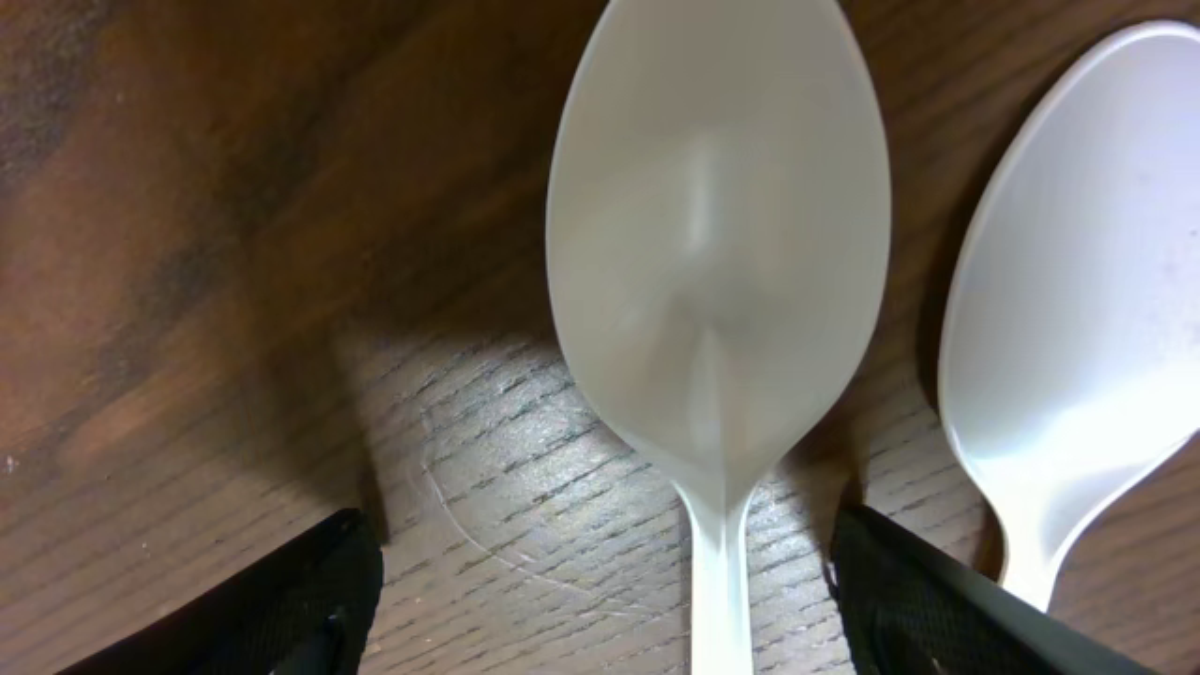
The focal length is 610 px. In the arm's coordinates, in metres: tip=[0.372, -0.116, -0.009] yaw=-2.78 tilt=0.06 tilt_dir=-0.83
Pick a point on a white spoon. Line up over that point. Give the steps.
White spoon: pixel (1069, 377)
Going straight down, the gripper lands at: (594, 537)
Offset right in the picture ≈ 0.066 m
Offset up in the picture ≈ 0.032 m
Picture right, in the arm's axes = (cos(yaw), sin(yaw)) = (cos(-2.78), sin(-2.78)) = (-0.935, -0.354)
Picture up, in the arm's axes = (-sin(yaw), cos(yaw)) = (0.354, -0.935)
Move = offset right * picture right + offset up * picture up = 0.066 * (-0.935, -0.354) + 0.032 * (0.354, -0.935) = (-0.050, -0.053) m
Goal = tip + move = (0.372, -0.116) + (-0.050, -0.053) = (0.322, -0.169) m
Distance to move = sqrt((-0.050)^2 + (-0.053)^2) = 0.073 m
Lined up already (within 0.02 m)? 0.073 >= 0.02, so no
